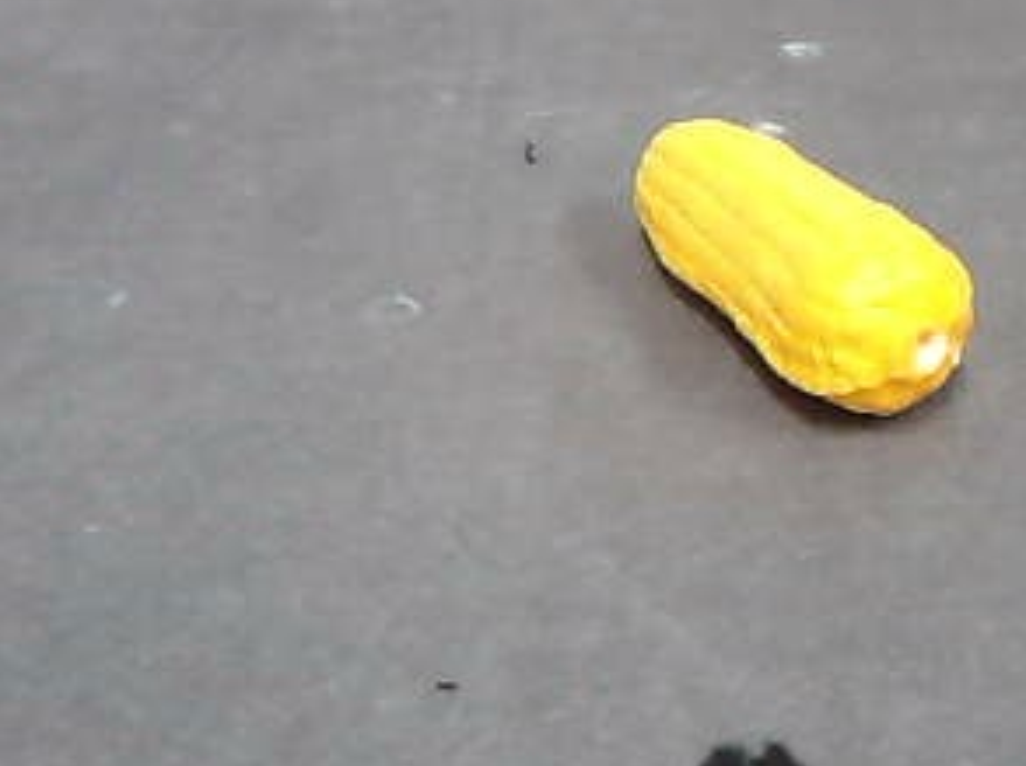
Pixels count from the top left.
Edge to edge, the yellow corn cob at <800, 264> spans 4.6cm.
